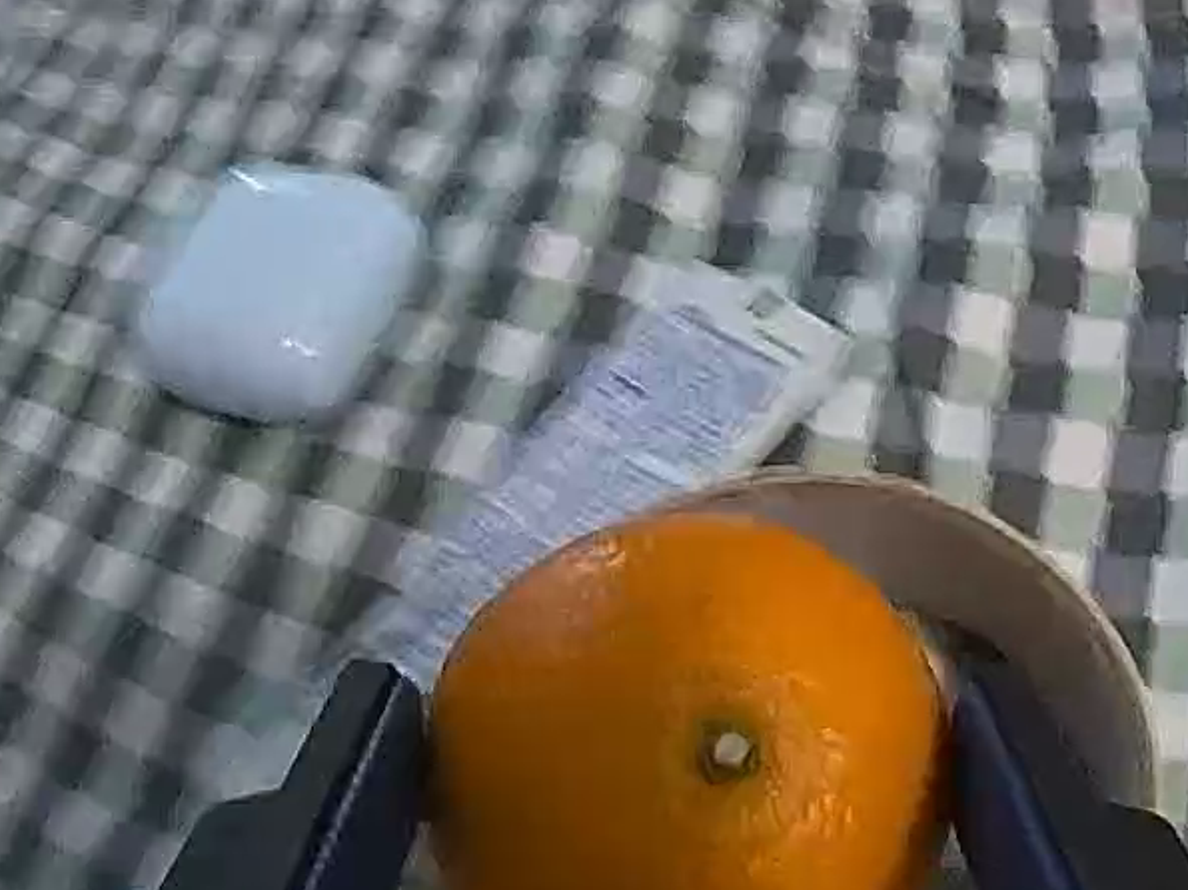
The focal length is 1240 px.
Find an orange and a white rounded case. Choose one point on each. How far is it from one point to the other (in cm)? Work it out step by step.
Orange: at (691, 793), depth: about 10.2 cm
White rounded case: at (282, 314), depth: about 20.2 cm
Gap across the image: about 8.3 cm
Depth gap = 20.2 - 10.2 = 10.0 cm
Total distance = sqrt(gap across the image^2 + depth gap^2) = sqrt(8.3^2 + 10.0^2) = 13.0 cm
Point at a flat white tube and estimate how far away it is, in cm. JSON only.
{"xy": [667, 394], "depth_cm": 19.2}
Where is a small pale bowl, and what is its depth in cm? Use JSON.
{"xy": [1071, 633], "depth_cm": 13.8}
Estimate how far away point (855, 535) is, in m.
0.153
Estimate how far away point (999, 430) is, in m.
0.183
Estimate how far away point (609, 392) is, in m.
0.194
